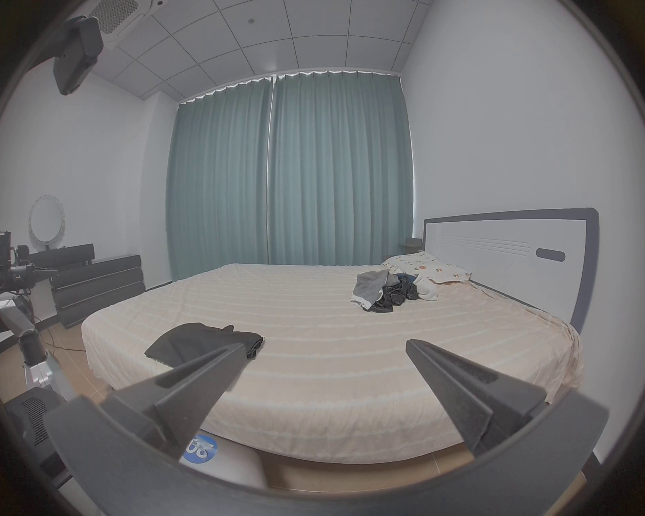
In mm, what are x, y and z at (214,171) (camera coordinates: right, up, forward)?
(-1389, 1109, 1895)

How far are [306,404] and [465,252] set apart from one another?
1.297m

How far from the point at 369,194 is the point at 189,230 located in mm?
2363

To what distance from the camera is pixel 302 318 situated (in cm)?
64.7

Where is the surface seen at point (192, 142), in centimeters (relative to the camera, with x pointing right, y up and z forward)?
(-182.1, 162.1, 182.7)

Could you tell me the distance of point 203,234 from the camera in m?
2.023

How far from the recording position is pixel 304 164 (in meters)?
1.857

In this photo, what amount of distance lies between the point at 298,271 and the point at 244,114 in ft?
7.007

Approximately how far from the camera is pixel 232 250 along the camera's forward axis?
2047 mm

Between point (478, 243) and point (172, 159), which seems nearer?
point (478, 243)

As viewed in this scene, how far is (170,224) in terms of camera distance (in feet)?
6.603

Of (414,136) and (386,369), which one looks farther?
(414,136)

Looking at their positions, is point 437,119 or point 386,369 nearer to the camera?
point 386,369

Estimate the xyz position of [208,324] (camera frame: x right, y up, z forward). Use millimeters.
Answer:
(-418, -244, 554)

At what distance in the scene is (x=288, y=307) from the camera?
2.452 ft

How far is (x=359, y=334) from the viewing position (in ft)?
1.740

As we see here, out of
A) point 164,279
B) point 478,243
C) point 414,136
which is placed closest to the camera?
point 478,243

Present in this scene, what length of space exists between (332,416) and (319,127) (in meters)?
2.372

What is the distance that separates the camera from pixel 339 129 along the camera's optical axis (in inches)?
69.62

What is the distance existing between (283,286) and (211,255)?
5.249 ft

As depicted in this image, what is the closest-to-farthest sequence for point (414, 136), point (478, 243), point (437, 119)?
point (478, 243) → point (437, 119) → point (414, 136)

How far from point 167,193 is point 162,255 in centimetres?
90.7

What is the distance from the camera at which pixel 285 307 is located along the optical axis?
2.428 feet
